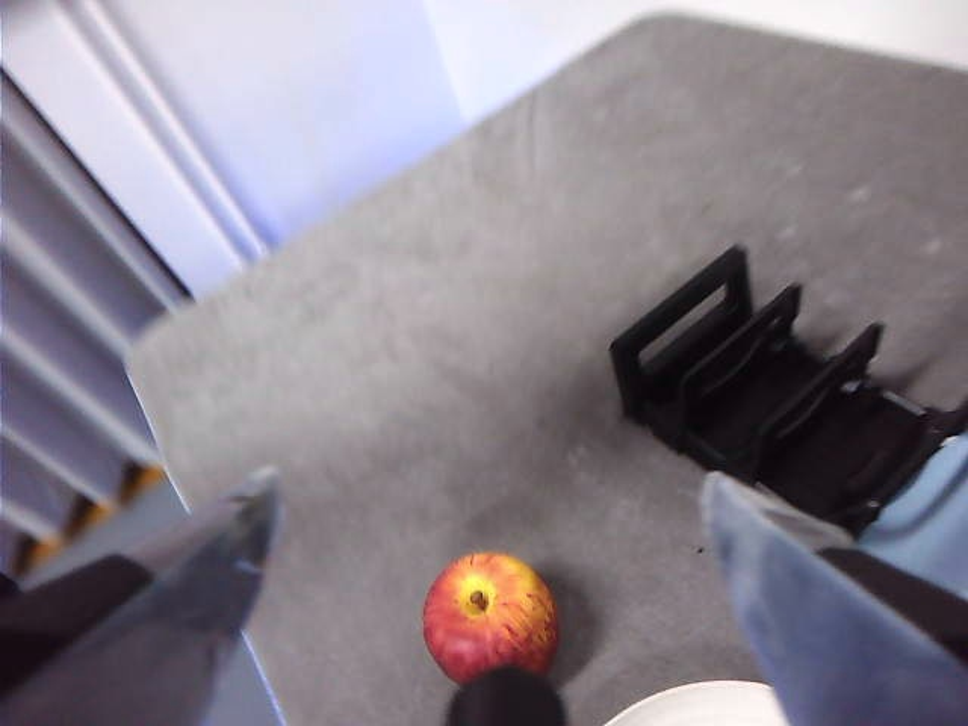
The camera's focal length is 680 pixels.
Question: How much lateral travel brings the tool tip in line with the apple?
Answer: Around 0.3 centimeters left.

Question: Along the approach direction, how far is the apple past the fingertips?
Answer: The apple: 16.7 centimeters.

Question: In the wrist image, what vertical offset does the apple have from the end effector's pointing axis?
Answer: Should be 17.8 centimeters down.

